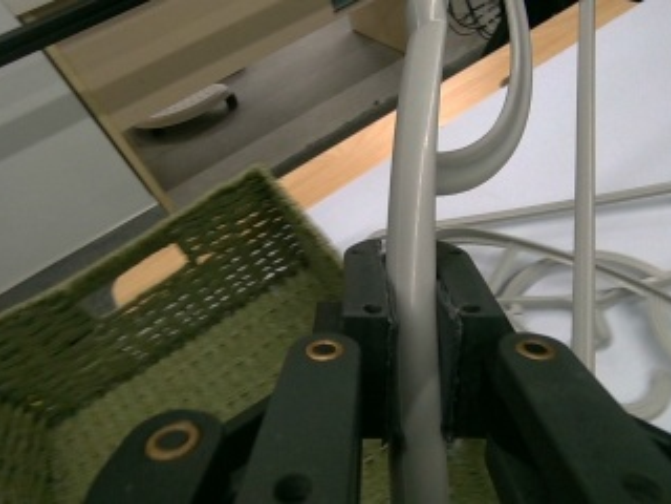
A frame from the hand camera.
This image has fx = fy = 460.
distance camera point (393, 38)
approximately 187.4 centimeters
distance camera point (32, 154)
approximately 121.5 centimeters
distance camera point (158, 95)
approximately 133.7 centimeters
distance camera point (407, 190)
approximately 9.5 centimeters
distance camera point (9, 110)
approximately 114.2 centimeters
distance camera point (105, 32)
approximately 118.8 centimeters
